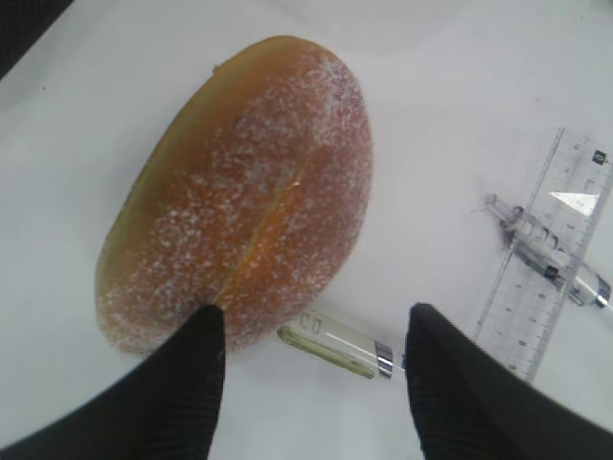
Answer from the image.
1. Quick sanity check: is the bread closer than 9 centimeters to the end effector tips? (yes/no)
yes
